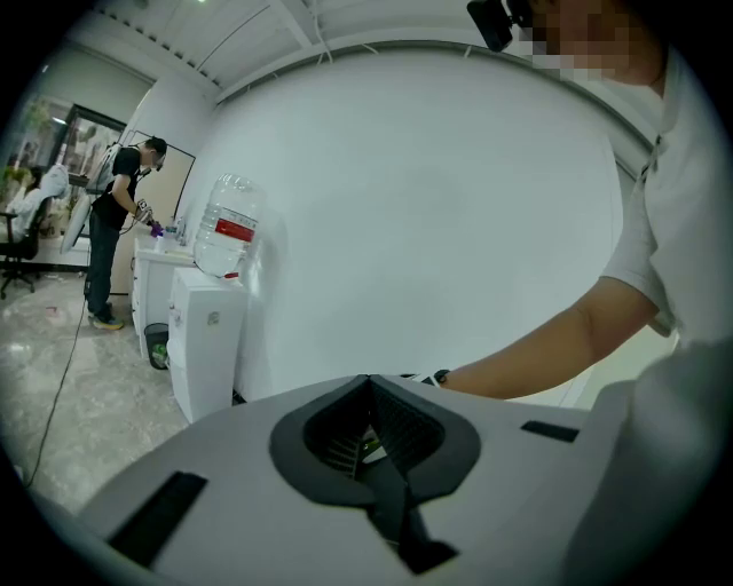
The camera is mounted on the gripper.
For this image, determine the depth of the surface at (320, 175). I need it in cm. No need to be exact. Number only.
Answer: 74
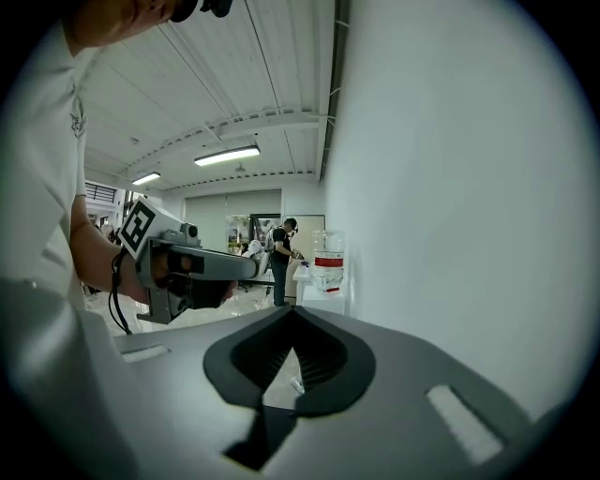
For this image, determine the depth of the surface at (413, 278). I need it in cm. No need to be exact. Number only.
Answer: 36
